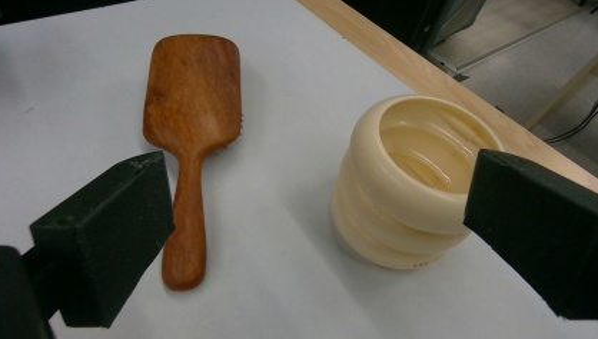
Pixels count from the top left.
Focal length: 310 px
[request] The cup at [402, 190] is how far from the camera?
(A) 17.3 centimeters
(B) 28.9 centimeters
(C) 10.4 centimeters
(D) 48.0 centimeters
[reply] (A)
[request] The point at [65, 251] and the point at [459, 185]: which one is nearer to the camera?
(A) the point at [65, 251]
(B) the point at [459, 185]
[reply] (A)
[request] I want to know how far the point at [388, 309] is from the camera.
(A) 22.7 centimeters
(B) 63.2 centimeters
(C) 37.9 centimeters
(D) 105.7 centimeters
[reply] (A)
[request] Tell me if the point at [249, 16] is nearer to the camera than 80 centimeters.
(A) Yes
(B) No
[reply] (A)
